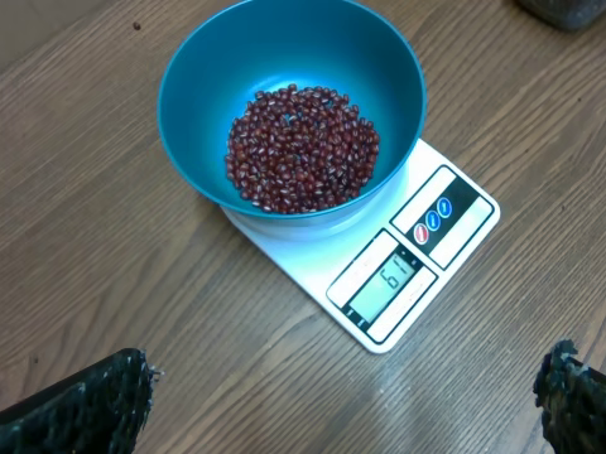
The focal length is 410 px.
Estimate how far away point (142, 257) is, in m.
0.326
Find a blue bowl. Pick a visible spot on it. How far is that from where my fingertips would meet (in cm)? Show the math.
Where the fingertips would meet: pixel (346, 373), depth ≈ 9.5 cm
Blue bowl: pixel (274, 43), depth ≈ 30.8 cm
Ahead = object depth - fingertip depth = 30.8 - 9.5 = 21.3 cm
Right of the fingertips ≈ -5.7 cm
Down from the fingertips ≈ -17.3 cm
Distance = √(ahead² + right² + down²) = √(21.3² + (-5.7)² + (-17.3)²) = 28.0 cm
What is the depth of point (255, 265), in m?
0.324
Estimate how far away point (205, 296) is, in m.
0.315
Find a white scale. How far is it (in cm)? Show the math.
Location: (371, 256)
Edges: (302, 285), (427, 145)
Apparent size = √((427 - 302)² + (285 - 145)²) = 188 px
Real size ≈ 14.9 cm
Depth = focal length · real size / apparent size = 410 · 14.9 / 188 = 32.5 cm
